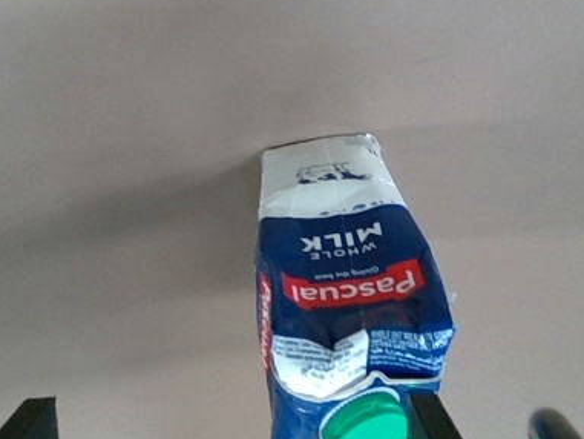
1. What advance is still needed to bring the fingertips level with the milk at pixel 348,309? Reply in plain English.
The along-axis distance from the fingertips to the milk at pixel 348,309 works out to 0.053 meters.
2. left shift needed to align gripper with the milk at pixel 348,309?
No
